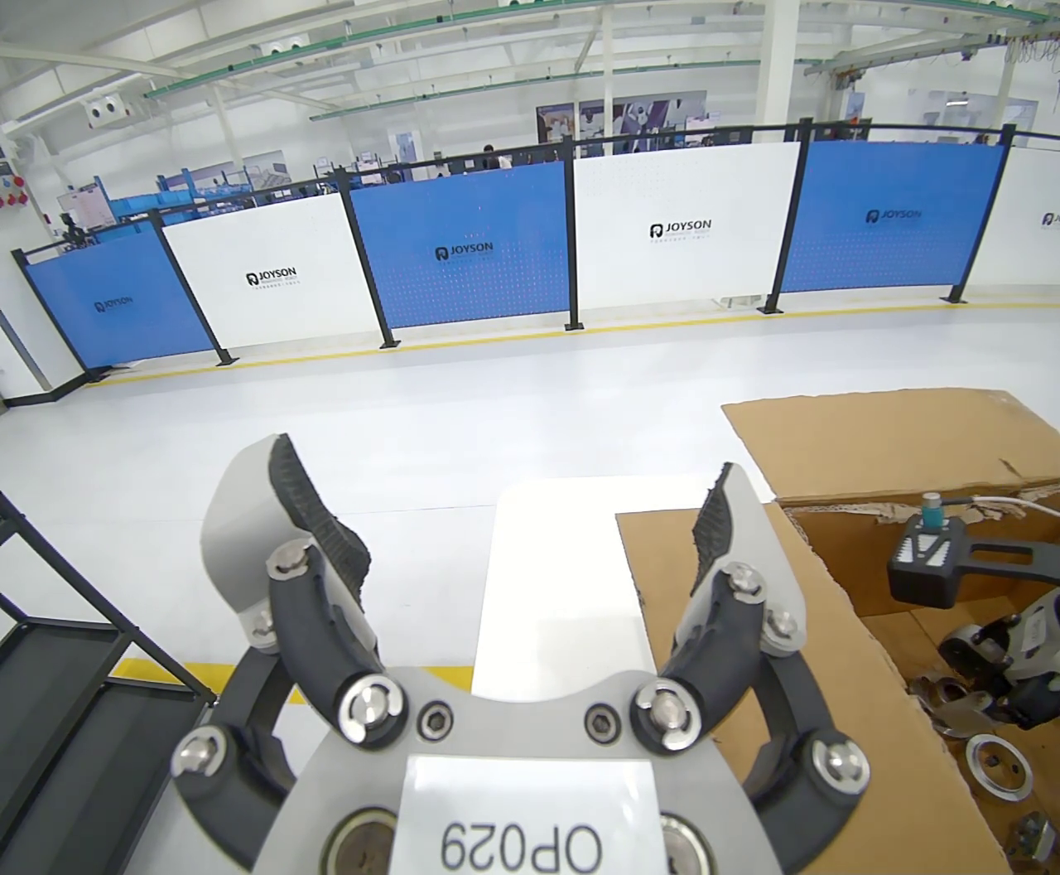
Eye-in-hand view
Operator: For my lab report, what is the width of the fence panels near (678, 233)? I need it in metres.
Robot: ~0.927 metres
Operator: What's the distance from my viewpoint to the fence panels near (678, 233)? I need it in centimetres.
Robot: ~256.3 centimetres
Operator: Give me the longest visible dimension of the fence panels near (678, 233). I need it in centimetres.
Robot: ~136.8 centimetres
